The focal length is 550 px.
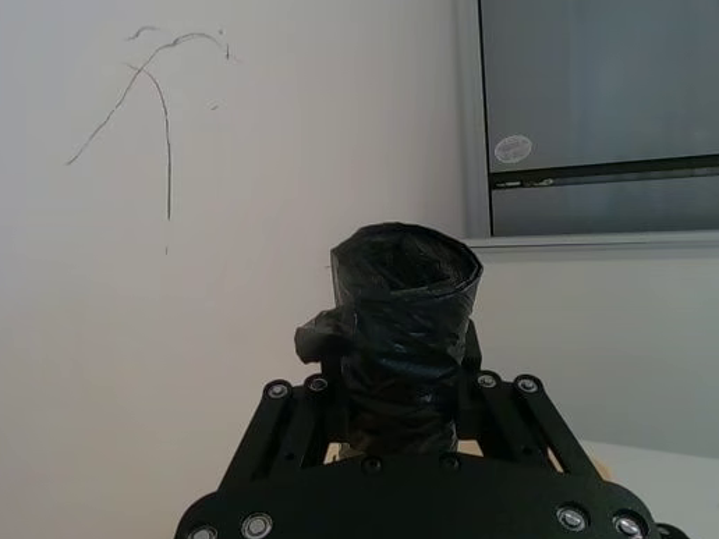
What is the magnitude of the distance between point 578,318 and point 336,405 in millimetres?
581

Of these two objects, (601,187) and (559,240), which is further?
(601,187)

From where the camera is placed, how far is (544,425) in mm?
146

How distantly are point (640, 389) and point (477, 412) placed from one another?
600 mm

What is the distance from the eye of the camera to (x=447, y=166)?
82.8cm

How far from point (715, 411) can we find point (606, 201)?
36.8cm

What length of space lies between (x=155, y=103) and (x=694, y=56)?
782 millimetres

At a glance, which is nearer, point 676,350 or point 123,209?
point 123,209

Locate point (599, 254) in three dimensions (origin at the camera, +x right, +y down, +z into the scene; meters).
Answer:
(0.284, -0.018, 0.636)

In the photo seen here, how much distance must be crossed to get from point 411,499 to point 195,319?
12.14 inches

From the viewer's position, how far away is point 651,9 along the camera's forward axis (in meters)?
0.790

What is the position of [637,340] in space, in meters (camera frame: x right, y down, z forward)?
(0.336, 0.086, 0.647)

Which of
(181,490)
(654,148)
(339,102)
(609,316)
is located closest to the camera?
(181,490)

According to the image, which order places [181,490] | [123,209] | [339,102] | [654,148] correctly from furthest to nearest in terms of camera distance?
[654,148] > [339,102] > [181,490] > [123,209]

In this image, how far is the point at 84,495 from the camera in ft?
1.141

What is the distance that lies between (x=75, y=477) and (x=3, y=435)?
57 mm

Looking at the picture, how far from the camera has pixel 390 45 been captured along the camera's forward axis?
2.069ft

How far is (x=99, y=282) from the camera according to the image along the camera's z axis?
331 mm

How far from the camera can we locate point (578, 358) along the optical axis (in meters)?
0.680

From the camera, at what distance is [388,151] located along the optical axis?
637 millimetres

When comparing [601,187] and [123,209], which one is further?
[601,187]

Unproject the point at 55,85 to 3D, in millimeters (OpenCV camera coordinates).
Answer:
(-161, -98, 295)

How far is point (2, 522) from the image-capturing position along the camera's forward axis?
0.309 m
